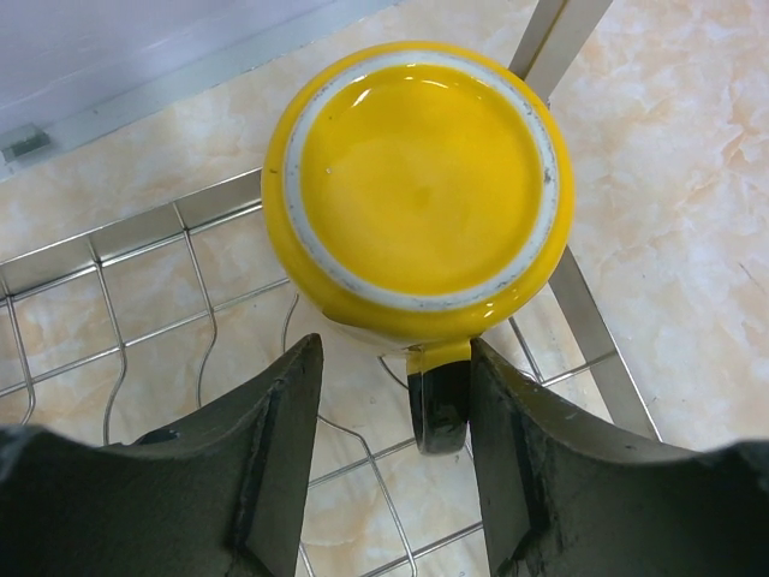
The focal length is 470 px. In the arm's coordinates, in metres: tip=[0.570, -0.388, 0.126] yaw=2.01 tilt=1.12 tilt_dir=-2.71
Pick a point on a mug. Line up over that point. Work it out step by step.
Mug: at (417, 186)
Going straight down, the gripper lands at: (393, 349)
Error right in the picture ≈ 0.006 m
Error up in the picture ≈ 0.039 m
Picture right, in the arm's axes = (cos(yaw), sin(yaw)) = (cos(2.01), sin(2.01)) = (-0.425, 0.905)
Picture up, in the arm's axes = (-sin(yaw), cos(yaw)) = (-0.905, -0.425)
Move = error right · picture right + error up · picture up = 0.006 · (-0.425, 0.905) + 0.039 · (-0.905, -0.425) = (-0.038, -0.011) m
Goal = tip + move = (0.570, -0.388) + (-0.038, -0.011) = (0.532, -0.399) m
Length of the move = √((-0.038)² + (-0.011)²) = 0.040 m
Lined up before the move (within 0.02 m)? 0.040 ≥ 0.02, so no
